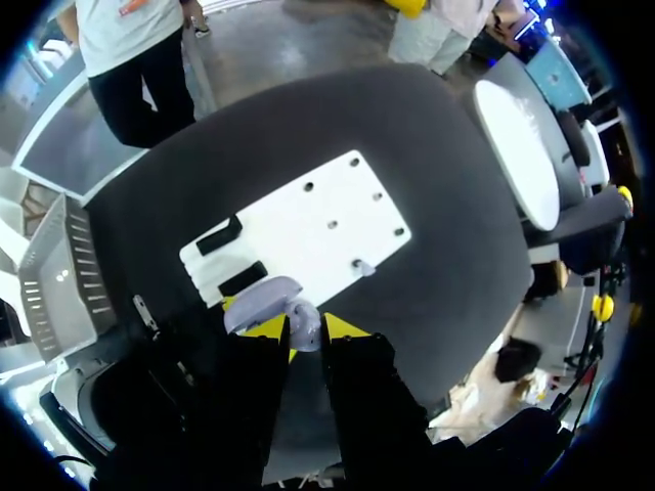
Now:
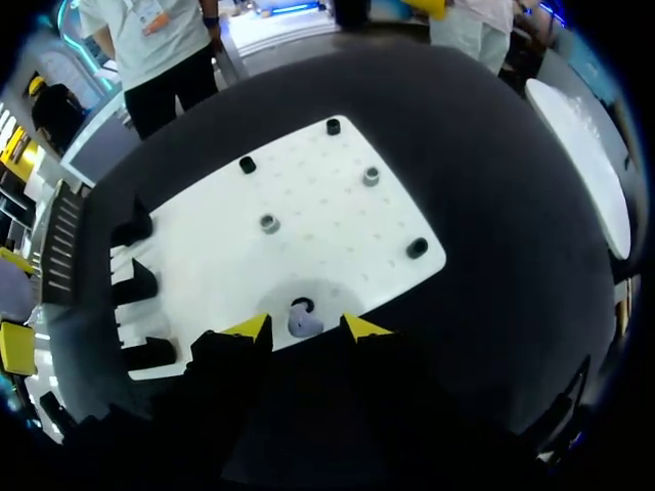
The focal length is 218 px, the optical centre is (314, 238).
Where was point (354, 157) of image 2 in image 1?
[369, 184]
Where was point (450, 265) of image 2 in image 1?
[413, 238]
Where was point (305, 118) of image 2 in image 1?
[332, 148]
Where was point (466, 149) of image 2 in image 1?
[422, 173]
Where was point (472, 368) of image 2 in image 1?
[428, 284]
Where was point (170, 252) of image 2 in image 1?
[264, 248]
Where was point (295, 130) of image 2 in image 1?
[329, 159]
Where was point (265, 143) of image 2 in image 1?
[311, 168]
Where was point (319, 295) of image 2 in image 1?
[364, 257]
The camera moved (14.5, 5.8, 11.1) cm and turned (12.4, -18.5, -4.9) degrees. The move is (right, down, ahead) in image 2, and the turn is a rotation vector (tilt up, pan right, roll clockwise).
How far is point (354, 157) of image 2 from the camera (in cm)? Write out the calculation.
Same point in image 1: (369, 184)
Lens distortion: too large to triangulate
Estimated depth ≈ 16.2 cm
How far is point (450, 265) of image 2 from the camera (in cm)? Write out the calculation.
Same point in image 1: (413, 238)
Lens distortion: too large to triangulate
Estimated depth ≈ 12.8 cm
